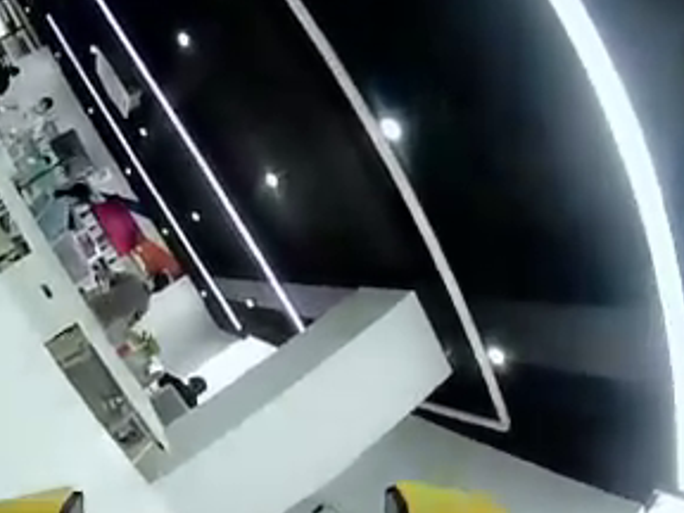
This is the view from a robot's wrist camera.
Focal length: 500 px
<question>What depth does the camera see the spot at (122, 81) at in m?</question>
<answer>4.42 m</answer>
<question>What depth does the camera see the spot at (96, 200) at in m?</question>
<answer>4.41 m</answer>
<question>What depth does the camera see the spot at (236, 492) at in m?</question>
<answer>2.64 m</answer>
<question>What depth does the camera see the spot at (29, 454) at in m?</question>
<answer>0.44 m</answer>
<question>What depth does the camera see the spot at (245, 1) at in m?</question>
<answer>3.08 m</answer>
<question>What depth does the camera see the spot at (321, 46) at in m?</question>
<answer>2.70 m</answer>
